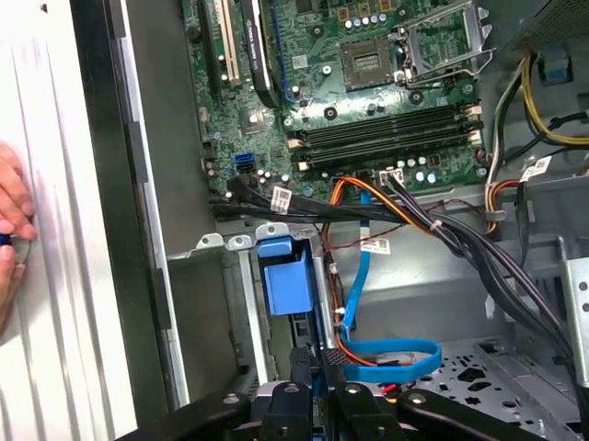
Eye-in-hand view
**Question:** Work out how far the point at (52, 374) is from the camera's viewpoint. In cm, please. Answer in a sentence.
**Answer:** The point at (52, 374) has a depth from the camera of 38.4 cm.

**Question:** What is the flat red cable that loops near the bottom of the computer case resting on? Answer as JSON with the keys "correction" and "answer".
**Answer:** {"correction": "The flat looping cable is blue, not red.", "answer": "It lies over the metal floor of the case, near a section with holes in it."}

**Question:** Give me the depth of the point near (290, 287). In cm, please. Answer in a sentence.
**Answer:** The estimated depth of the point near (290, 287) from the camera is 19.0 cm.

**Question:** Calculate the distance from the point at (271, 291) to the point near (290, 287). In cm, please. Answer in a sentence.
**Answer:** The point near (290, 287) lies at a distance from the point at (271, 291) of about 1.0 cm.

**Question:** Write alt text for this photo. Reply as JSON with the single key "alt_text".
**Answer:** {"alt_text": "View from above into a desktop computer, showing a green circuit board, bundled cables and a blue plastic part, with a person's fingers at the left edge."}

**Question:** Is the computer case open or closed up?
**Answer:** The computer case is open, with its insides showing.

